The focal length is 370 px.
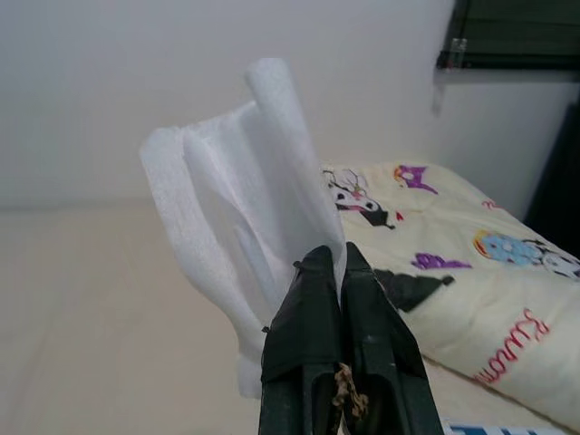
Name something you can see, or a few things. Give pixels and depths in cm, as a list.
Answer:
- crumpled white tissue (236,217): 12.0 cm

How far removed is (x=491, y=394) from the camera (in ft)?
1.58

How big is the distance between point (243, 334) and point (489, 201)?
0.96 m

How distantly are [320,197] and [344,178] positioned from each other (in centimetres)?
83.0

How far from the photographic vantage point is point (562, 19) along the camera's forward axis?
978 mm

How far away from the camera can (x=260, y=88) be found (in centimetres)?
10.4

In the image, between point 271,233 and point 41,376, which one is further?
point 41,376

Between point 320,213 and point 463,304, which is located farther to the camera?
point 463,304

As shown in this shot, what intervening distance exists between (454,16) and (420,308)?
0.76m

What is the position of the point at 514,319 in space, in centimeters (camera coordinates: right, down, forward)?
(29.0, 13.9, 47.7)

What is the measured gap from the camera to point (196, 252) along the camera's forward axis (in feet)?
0.38

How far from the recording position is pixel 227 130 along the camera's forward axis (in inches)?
5.01

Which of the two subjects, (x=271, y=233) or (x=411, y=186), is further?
(x=411, y=186)

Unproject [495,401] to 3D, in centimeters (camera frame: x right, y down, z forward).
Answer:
(26.4, 24.3, 47.4)

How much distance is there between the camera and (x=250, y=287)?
117 mm

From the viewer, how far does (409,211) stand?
2.727 feet

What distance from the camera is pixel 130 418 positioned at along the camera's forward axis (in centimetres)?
42.1

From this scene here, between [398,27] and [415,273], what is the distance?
631 mm
